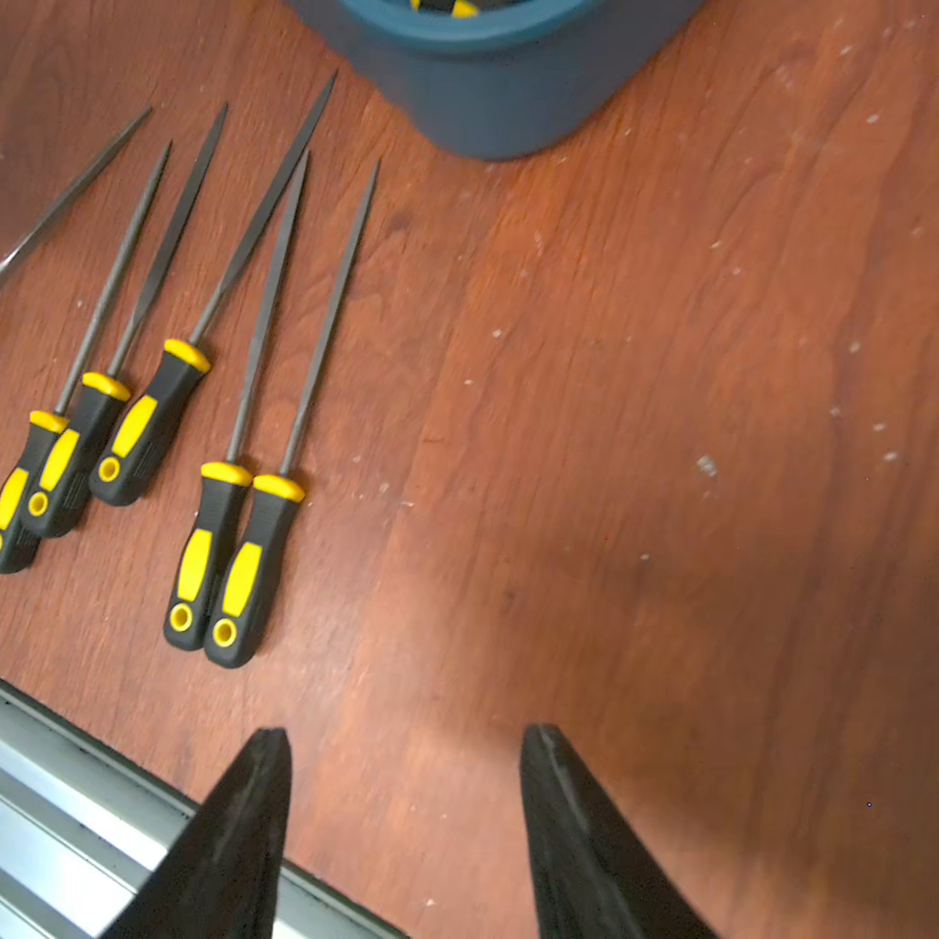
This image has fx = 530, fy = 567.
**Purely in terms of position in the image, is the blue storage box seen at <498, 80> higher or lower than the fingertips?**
In the image, the blue storage box seen at <498, 80> appears higher than the fingertips.

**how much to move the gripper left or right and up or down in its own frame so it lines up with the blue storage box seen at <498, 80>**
Move the gripper 2.1 cm to the right and 11.1 cm up.

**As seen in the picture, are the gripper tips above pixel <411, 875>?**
Yes.

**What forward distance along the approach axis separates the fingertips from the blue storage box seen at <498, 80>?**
10.9 cm or so.

